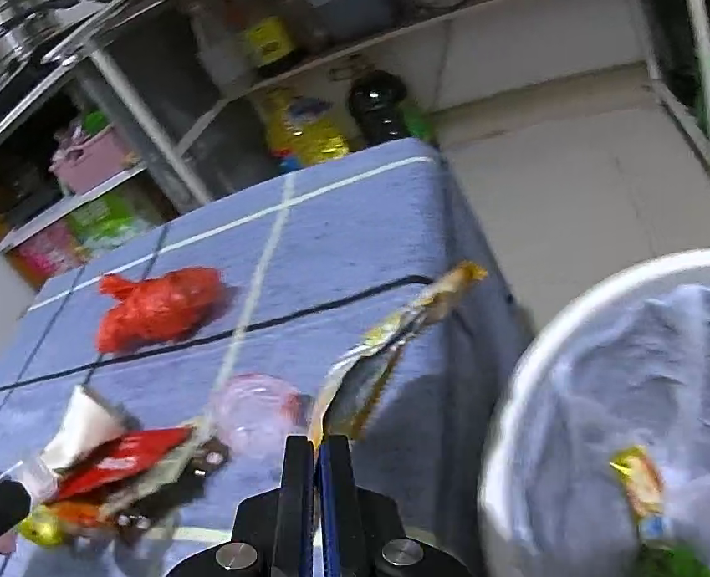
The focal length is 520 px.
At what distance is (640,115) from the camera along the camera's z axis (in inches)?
41.45

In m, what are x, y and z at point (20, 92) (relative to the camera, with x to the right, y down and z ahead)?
(-0.710, -0.444, 0.888)

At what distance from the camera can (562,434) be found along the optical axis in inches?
10.35

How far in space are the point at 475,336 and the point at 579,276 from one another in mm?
577

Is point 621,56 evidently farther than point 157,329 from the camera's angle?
Yes

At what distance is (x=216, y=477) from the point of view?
0.870 ft

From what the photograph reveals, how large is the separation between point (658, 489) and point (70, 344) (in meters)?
0.551

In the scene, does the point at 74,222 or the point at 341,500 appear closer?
the point at 341,500

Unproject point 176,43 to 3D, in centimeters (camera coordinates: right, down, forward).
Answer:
(-40.6, -58.8, 106.8)

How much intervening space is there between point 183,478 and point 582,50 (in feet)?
4.077

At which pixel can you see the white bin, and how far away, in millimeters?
(506,482), 216 millimeters

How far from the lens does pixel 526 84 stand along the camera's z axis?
116.6 cm

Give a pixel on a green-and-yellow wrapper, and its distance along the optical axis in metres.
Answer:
(659, 541), 0.283 metres

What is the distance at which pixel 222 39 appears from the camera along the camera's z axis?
1.040 m

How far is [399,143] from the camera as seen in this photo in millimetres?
459

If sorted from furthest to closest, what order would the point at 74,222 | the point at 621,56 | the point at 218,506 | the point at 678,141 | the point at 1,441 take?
the point at 74,222
the point at 621,56
the point at 678,141
the point at 1,441
the point at 218,506

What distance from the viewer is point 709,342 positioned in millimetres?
259

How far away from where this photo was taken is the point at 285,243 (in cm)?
41.9

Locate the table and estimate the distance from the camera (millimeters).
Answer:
[355, 231], 384 millimeters

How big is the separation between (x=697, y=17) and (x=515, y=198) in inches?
21.93
